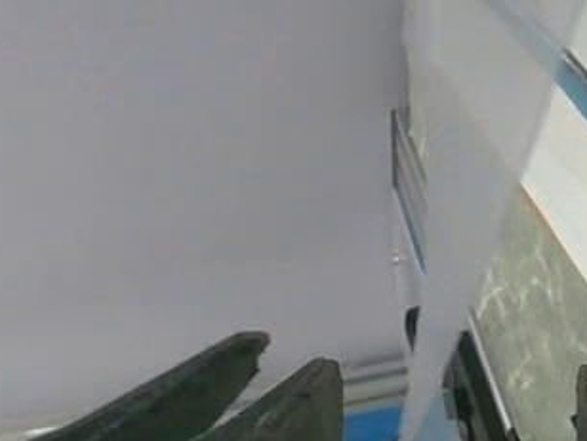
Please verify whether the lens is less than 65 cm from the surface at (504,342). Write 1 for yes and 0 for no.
1
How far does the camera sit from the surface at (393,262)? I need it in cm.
71.8
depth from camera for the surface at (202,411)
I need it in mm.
184
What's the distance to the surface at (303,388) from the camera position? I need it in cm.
12.5
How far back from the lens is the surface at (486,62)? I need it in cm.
33.5
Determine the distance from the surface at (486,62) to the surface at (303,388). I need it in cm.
24.2
